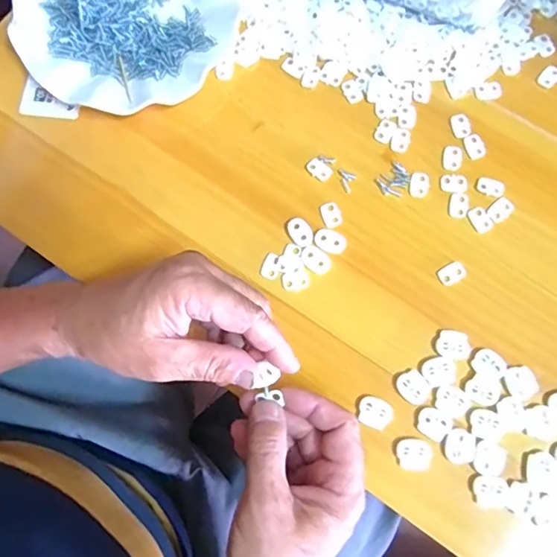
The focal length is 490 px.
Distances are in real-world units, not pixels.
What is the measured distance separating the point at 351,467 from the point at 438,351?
11.1 cm

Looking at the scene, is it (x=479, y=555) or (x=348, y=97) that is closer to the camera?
(x=479, y=555)

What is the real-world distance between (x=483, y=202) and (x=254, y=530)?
0.905 ft

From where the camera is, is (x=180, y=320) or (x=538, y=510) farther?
(x=538, y=510)

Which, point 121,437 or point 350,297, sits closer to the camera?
point 350,297

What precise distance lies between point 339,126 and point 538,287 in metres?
0.191

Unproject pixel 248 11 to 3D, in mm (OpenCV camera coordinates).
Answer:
(-25, -221, 402)

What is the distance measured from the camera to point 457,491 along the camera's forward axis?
0.326 metres

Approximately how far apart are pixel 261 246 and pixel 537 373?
0.215 metres

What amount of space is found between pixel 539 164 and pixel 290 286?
0.210 meters

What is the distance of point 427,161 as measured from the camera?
0.374 meters

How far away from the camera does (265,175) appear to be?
0.379m

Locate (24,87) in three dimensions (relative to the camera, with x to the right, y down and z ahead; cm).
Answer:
(-21.0, -15.8, 40.3)

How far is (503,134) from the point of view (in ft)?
1.230

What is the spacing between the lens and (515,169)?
36.9 cm

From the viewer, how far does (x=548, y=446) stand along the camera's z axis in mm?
328

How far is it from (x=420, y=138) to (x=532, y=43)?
123 millimetres

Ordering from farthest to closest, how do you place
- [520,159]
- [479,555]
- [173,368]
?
[520,159]
[479,555]
[173,368]

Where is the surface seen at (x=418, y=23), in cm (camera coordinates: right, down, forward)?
(11.4, -20.7, 39.4)

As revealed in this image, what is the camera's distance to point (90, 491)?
33.4cm

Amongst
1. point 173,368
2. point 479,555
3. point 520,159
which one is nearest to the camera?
point 173,368

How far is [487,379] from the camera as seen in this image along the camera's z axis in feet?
1.105

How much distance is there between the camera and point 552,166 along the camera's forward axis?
0.367m
